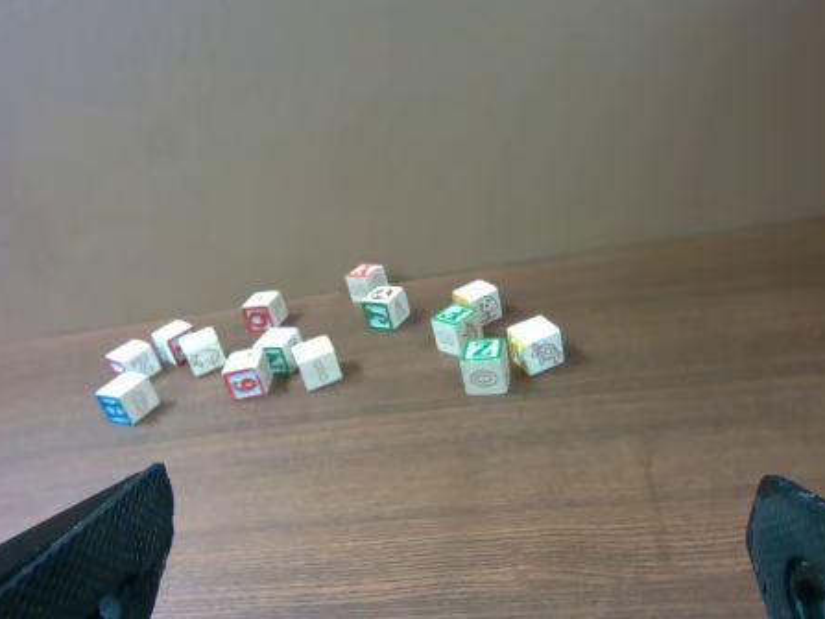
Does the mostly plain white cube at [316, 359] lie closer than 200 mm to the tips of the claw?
no
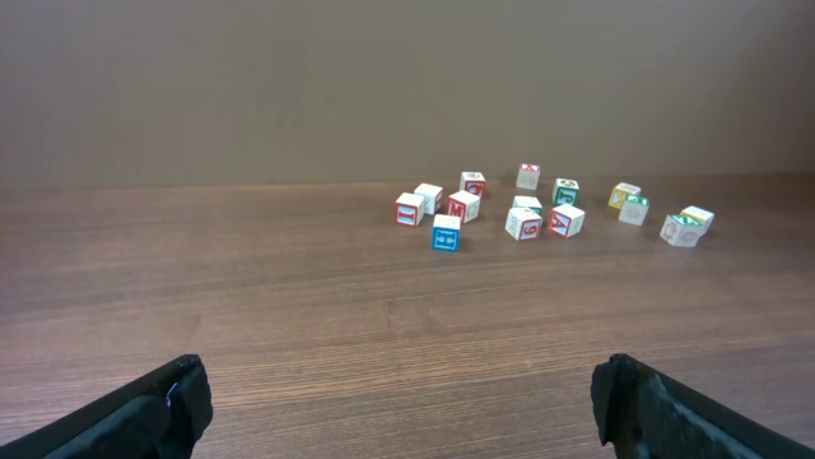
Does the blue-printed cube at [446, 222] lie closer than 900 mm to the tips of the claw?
yes
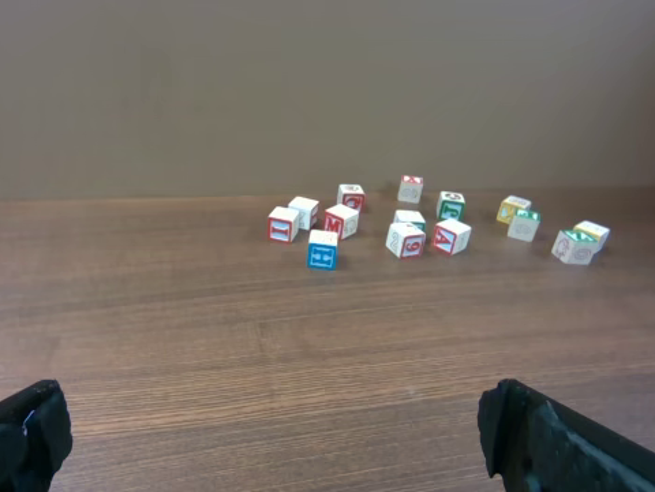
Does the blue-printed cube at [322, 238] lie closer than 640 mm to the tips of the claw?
yes
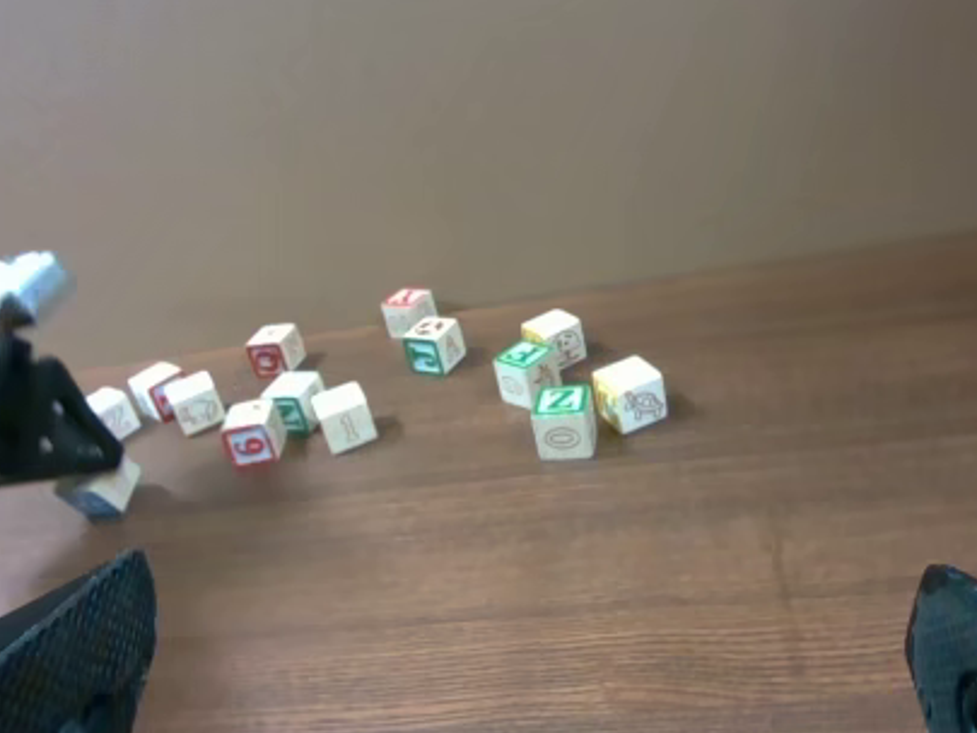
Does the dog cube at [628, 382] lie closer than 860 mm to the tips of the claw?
yes
